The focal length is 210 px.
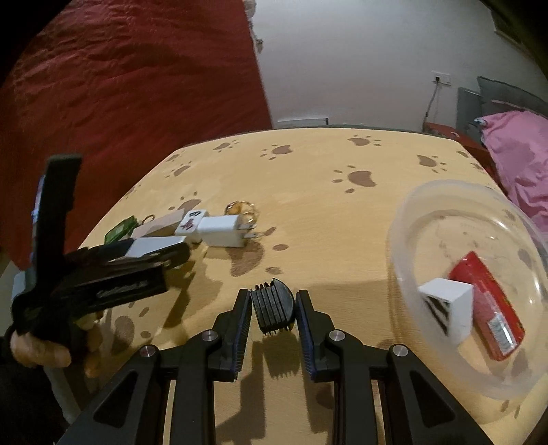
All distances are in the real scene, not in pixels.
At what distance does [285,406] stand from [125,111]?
669 mm

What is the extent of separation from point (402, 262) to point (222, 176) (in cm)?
29.5

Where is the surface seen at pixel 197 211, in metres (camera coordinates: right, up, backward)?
(-0.092, 0.036, -0.237)

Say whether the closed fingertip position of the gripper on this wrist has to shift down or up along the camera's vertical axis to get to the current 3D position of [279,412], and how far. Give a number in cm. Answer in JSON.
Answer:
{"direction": "down", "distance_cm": 7.1}

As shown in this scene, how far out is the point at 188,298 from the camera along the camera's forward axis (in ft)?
0.581

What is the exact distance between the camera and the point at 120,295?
3.98 inches

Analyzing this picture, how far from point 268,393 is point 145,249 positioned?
17.9cm

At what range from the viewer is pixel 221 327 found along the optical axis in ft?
0.279

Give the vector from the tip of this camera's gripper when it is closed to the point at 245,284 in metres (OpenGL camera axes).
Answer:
(-0.026, 0.000, -0.048)

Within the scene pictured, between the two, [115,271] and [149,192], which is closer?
[115,271]

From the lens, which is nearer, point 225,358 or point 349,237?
point 225,358

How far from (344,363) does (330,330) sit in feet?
0.073

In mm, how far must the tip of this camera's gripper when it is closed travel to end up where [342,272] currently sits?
67

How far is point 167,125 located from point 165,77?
0.613ft

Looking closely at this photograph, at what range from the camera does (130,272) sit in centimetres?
10.7

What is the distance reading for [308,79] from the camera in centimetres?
120.2

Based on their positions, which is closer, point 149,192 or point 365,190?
point 365,190

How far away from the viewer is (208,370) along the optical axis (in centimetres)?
6.2

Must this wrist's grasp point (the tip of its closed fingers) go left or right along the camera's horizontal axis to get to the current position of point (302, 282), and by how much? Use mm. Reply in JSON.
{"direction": "right", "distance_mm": 21}

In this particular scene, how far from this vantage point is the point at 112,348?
0.146 m

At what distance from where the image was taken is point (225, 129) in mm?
875

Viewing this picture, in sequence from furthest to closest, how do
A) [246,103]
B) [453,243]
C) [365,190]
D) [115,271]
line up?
[246,103], [365,190], [453,243], [115,271]

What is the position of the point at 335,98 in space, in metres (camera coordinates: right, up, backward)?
(0.447, 1.057, -1.254)

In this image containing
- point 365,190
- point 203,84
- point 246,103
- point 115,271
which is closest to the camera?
point 115,271

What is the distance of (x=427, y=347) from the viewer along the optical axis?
106 mm

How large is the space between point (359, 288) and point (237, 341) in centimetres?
11.1

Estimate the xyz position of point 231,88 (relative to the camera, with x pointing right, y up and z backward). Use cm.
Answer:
(-23.1, 80.5, -87.8)
